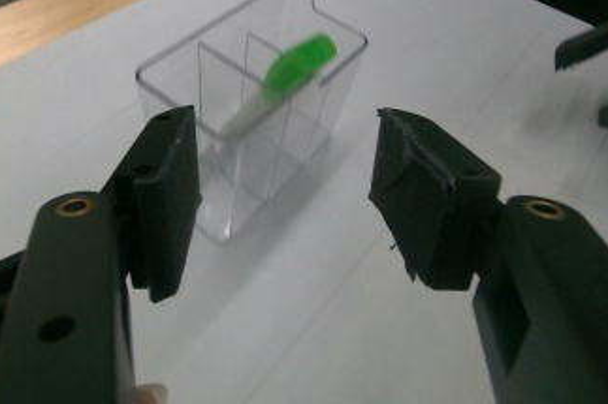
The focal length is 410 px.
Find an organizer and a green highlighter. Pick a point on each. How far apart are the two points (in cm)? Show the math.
Organizer: at (206, 74), depth ≈ 24.8 cm
Green highlighter: at (302, 61), depth ≈ 23.8 cm
Offset across the image ≈ 5.7 cm
Depth offset = 24.8 - 23.8 = 1.0 cm
Distance = √(offset across the image² + depth offset²) = √(5.7² + 1.0²) = 5.8 cm
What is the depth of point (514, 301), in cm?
7.5
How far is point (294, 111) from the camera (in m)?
0.205
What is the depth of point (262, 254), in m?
0.250
